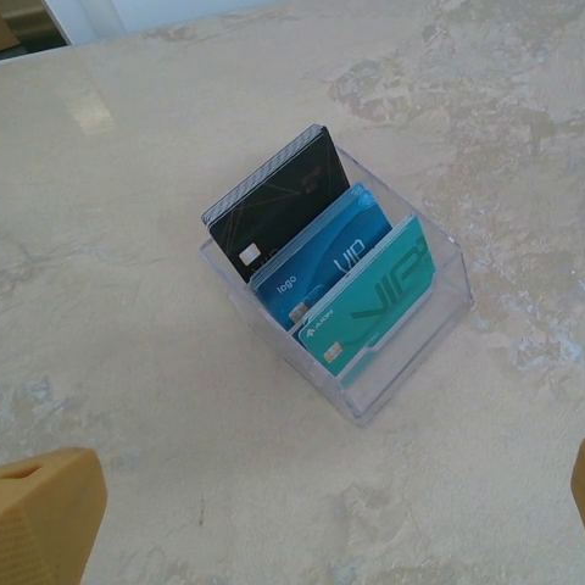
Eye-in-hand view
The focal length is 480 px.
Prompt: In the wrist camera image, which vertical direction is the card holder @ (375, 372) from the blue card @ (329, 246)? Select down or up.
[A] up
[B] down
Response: B

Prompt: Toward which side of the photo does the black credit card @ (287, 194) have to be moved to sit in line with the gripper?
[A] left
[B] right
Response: B

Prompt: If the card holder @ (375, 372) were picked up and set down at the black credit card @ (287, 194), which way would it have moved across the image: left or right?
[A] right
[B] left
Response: B

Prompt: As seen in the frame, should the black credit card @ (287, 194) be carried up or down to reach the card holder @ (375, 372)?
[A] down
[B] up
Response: A

